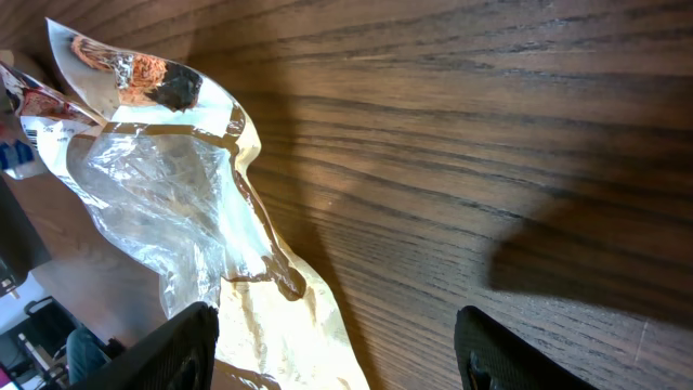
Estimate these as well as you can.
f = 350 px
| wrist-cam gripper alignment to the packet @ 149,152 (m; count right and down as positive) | (-0.065, -0.035) |
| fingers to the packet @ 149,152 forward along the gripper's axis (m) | 0.040 |
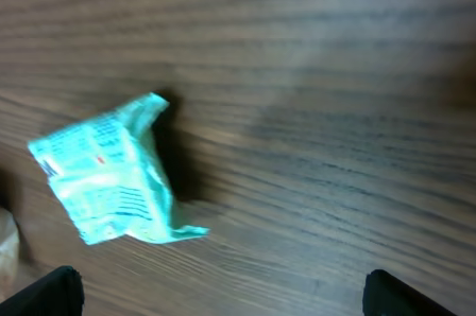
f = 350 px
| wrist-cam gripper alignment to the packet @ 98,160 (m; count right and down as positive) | (-0.065, +0.000) |
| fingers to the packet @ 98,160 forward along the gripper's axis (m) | 0.081 |
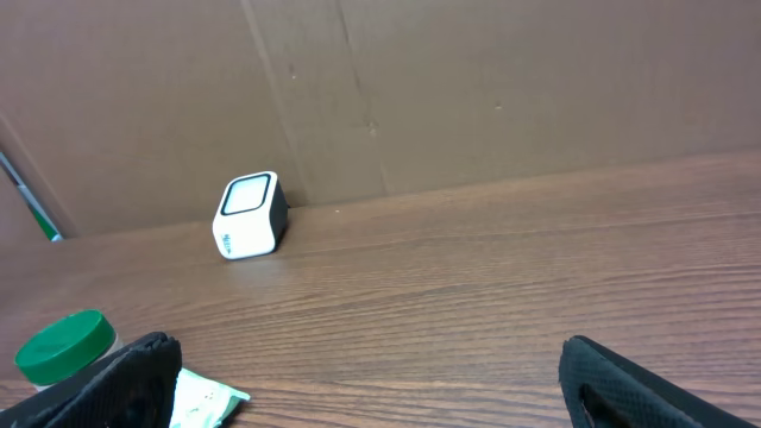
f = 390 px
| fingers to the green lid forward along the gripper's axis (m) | 0.174 |
